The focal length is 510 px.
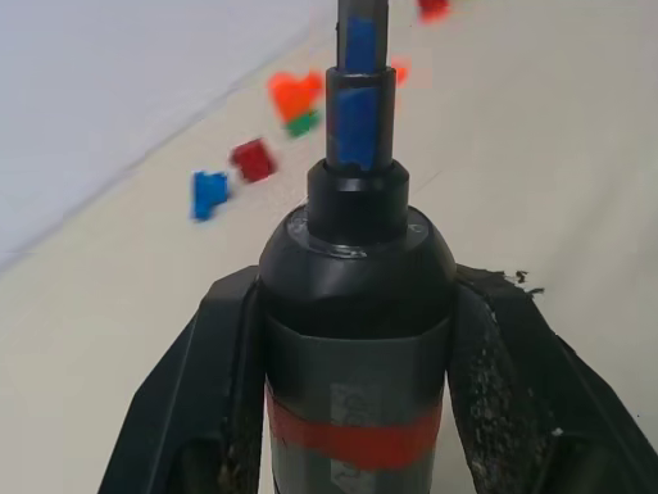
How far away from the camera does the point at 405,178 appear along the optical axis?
8.0 centimetres

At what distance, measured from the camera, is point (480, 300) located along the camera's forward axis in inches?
3.05

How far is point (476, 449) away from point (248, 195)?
14.86 inches

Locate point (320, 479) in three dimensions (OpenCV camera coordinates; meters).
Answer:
(-0.002, 0.042, 0.091)

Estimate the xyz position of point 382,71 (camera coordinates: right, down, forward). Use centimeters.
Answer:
(0.8, -2.6, 7.3)

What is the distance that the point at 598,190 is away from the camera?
0.267 meters

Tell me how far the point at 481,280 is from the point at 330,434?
0.118 feet

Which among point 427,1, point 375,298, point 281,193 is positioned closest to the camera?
point 375,298

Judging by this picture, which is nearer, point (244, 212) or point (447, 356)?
point (447, 356)

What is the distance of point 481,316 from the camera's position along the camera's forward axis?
0.076 metres

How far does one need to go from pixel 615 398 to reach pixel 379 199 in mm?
41

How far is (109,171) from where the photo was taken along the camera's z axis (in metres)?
0.581

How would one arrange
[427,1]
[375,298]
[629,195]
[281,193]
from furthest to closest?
[427,1], [281,193], [629,195], [375,298]

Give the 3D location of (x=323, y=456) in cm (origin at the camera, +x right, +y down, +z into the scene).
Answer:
(-0.1, 3.6, 8.9)

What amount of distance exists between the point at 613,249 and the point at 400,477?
0.193 metres

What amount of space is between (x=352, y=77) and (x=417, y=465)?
6.9 centimetres

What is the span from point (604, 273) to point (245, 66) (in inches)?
21.55

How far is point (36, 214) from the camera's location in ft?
1.789

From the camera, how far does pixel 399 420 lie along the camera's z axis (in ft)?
0.278

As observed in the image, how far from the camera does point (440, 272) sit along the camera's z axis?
81 millimetres

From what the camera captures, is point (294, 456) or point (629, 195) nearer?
point (294, 456)

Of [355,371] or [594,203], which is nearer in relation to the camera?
[355,371]

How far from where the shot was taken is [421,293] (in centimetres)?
7.9
